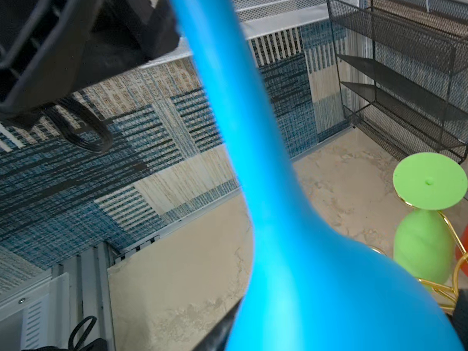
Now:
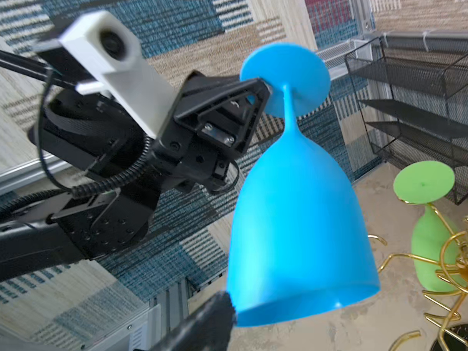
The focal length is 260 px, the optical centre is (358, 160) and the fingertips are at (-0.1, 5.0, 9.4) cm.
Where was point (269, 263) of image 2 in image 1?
out of view
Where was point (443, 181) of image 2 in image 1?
[451, 182]
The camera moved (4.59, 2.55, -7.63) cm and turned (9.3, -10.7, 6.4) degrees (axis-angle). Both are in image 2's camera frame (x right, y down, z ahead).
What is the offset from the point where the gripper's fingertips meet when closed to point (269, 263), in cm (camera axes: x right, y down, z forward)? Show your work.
Match in image 1: out of view, so can't triangulate
Depth ≈ 11.4 cm
Right of the camera ≈ -3.9 cm
Down from the camera ≈ 4.2 cm
Offset = (right, down, depth) - fingertips = (-3.9, 4.2, 11.4) - (-0.1, 5.0, 9.4) = (-3.8, -0.8, 2.0) cm
Between the fingers? no
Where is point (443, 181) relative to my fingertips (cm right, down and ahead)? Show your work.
Match in image 1: (451, 182)
Lens distortion: small
Corrected for the turn = (451, 182) rotated by (-9.3, 10.7, -6.4) degrees = (518, 215)
Parallax in x = 518 - 443 = 75 px
Pixels from centre = 518 - 358 = 160 px
Depth = (focal length * move right - pixels from centre * move ahead) / parallax = (260 * 4.59 - 160 * (-7.63)) / 75 = (1193.4 - (-1220.8)) / 75 = 2414.2 / 75 = 32.2 cm
Right of the camera ≈ 10.4 cm
Down from the camera ≈ 2.4 cm
Offset = (right, down, depth) - fingertips = (10.4, 2.4, 32.2) - (-0.1, 5.0, 9.4) = (10.5, -2.6, 22.8) cm
Between the fingers? no
